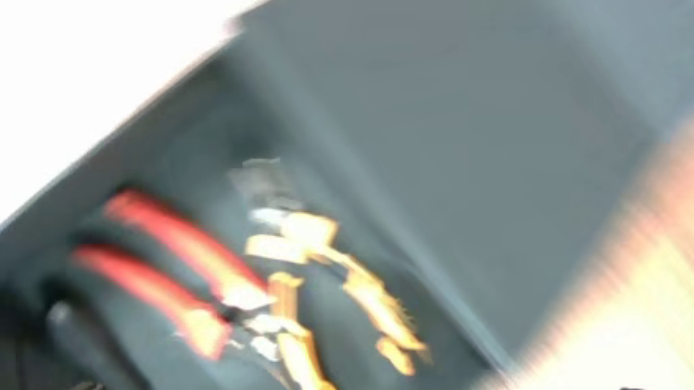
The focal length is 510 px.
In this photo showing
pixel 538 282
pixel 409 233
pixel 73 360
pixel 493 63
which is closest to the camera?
pixel 409 233

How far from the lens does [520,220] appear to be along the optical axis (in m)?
0.233

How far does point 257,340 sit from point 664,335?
245 mm

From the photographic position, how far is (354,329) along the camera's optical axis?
0.289 meters

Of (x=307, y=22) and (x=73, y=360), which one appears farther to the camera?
(x=73, y=360)

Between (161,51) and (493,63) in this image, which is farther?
(161,51)

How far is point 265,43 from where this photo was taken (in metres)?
0.204

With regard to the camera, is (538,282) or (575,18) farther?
(575,18)

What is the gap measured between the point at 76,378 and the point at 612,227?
29.3cm

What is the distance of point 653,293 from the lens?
0.977 feet

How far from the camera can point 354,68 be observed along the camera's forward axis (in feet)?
0.710

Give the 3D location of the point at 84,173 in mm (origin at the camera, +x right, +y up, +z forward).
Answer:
(-110, 9, 217)

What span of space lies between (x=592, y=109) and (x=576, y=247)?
0.277ft

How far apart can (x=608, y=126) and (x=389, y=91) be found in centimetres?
14.4

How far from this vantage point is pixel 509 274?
0.730 ft

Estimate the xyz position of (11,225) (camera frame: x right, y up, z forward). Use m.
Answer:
(-0.137, -0.013, 0.211)

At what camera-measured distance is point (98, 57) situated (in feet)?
0.923

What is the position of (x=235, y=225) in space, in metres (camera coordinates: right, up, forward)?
(-0.062, -0.017, 0.285)

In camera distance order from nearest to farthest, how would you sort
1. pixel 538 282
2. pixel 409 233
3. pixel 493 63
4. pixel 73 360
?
pixel 409 233, pixel 538 282, pixel 493 63, pixel 73 360

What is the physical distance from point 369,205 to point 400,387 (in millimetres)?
137

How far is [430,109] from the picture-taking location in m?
0.227

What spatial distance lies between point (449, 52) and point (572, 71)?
0.086 meters

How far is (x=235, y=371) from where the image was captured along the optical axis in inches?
11.29
